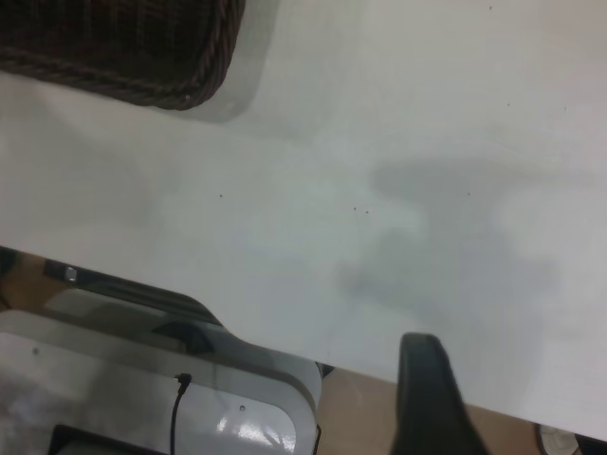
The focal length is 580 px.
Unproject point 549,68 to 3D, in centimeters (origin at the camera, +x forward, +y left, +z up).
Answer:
(43.0, -18.6, 12.1)

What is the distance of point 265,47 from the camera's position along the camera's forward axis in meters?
0.45

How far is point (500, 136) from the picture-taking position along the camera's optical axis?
1.436 feet

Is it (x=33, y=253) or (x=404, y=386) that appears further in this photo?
(x=33, y=253)

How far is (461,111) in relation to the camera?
43.9cm

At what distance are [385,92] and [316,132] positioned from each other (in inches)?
2.39

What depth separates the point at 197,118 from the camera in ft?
1.51

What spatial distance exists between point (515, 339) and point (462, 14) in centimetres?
25.1

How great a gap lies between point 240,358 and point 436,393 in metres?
0.84

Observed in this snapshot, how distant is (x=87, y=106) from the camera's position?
0.47 metres

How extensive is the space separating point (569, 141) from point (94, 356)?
26.61 inches

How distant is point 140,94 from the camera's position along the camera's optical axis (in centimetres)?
36.5

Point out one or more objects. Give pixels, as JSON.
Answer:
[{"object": "cable", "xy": [174, 423]}]

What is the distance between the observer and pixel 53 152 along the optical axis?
47.3cm

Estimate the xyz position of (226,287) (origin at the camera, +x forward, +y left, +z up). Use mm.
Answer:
(470, 59, -45)

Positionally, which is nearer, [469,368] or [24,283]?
[469,368]

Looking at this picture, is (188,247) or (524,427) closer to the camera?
(188,247)

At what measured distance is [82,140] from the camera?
1.542 ft
